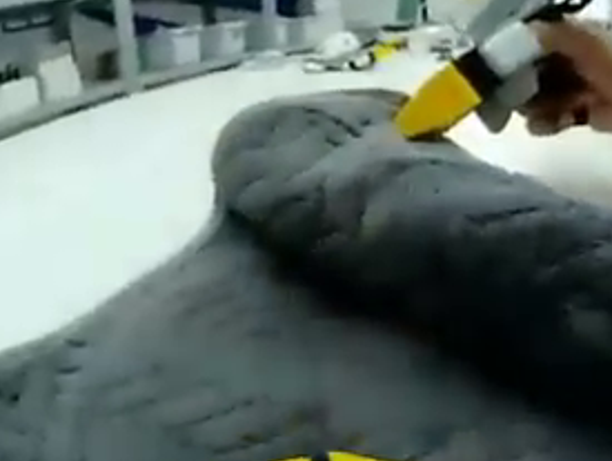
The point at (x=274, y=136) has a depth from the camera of 9 in.
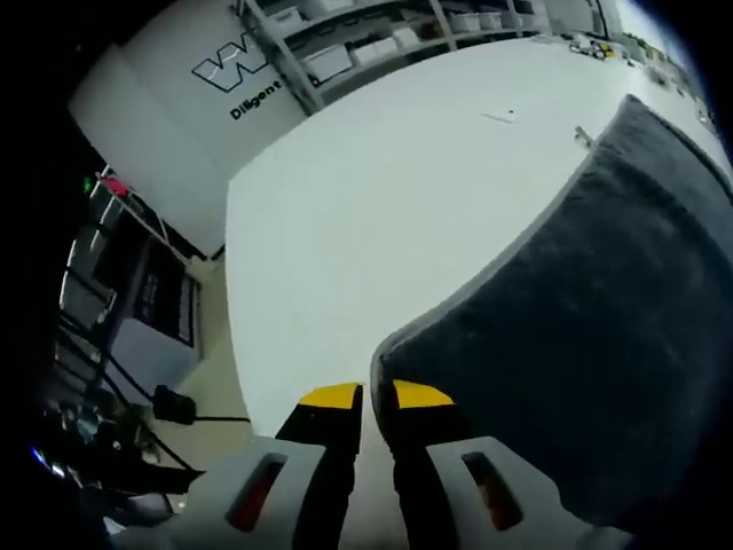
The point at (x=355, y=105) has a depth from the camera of 20 in.
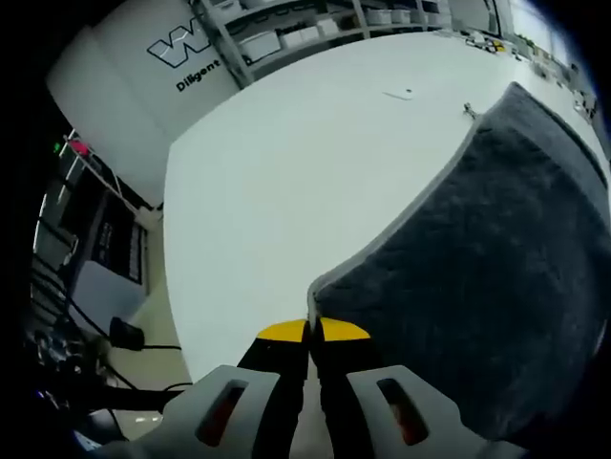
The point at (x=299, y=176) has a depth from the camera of 9 in.
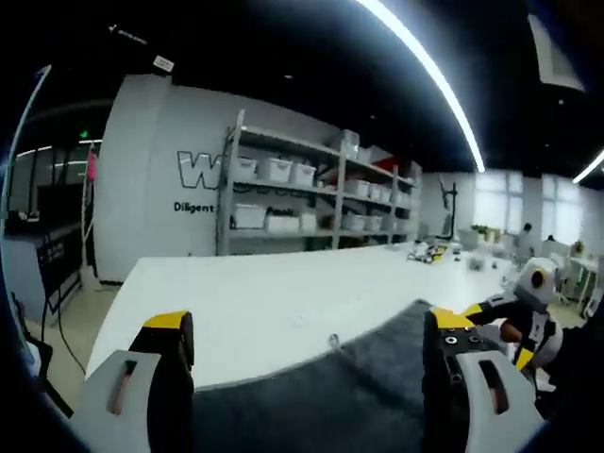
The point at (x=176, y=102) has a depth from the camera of 70 in.
